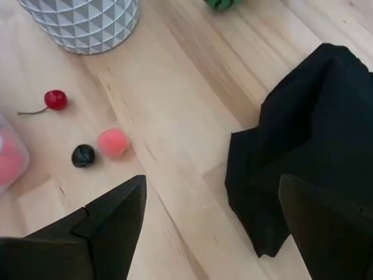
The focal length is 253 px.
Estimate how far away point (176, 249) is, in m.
0.241
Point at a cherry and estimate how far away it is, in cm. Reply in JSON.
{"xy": [55, 99], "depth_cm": 28.4}
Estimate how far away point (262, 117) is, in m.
0.240
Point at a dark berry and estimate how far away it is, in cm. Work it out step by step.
Location: (83, 155)
Opposite edges: (83, 144), (83, 167)
Size in the image = 167 − 144 = 23 px
Actual size ≈ 2.4 cm
Distance from the camera = focal length × actual size / size in the image = 253 × 2.4 / 23 = 26.4 cm
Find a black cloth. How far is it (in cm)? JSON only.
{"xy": [335, 133], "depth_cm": 17.9}
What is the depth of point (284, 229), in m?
0.222
